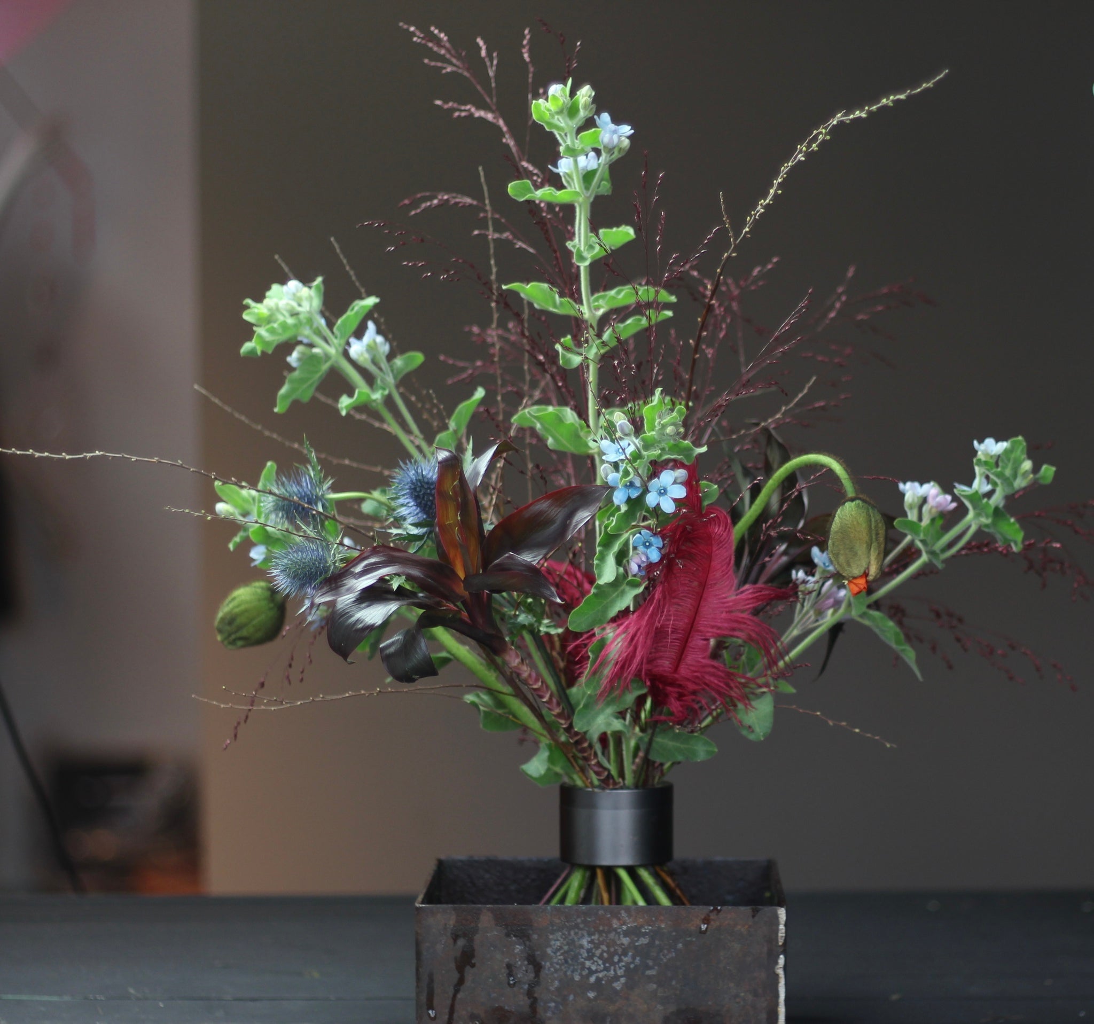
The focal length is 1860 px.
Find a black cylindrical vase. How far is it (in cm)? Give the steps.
Pixel: (615, 826)
Edges: (559, 826), (672, 826)
Apparent size = 672 - 559 = 113 px
Physical size: about 5.8 cm
Depth = focal length * physical size / apparent size = 1860 * 5.8 / 113 = 95.5 cm
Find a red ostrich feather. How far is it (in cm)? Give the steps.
Pixel: (692, 624)
Edges: (663, 716), (724, 512)
Apparent size = sqrt((724 - 663)^2 + (716 - 512)^2) = 213 px
Physical size: about 10.4 cm
Depth = focal length * physical size / apparent size = 1860 * 10.4 / 213 = 90.8 cm
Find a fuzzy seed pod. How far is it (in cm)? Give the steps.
Pixel: (857, 539)
Edges: (856, 497), (863, 588)
Apparent size = sqrt((863 - 856)^2 + (588 - 497)^2) = 91 px
Physical size: about 4.3 cm
Depth = focal length * physical size / apparent size = 1860 * 4.3 / 91 = 87.9 cm
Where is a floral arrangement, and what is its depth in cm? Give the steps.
Pixel: (603, 482)
Edges: (242, 350), (1082, 586)
Apparent size = sqrt((1082 - 242)^2 + (586 - 350)^2) = 873 px
Physical size: about 44.5 cm
Depth = focal length * physical size / apparent size = 1860 * 44.5 / 873 = 94.8 cm
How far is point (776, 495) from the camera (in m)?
0.983
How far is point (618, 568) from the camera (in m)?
0.907
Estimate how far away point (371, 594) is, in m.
0.885
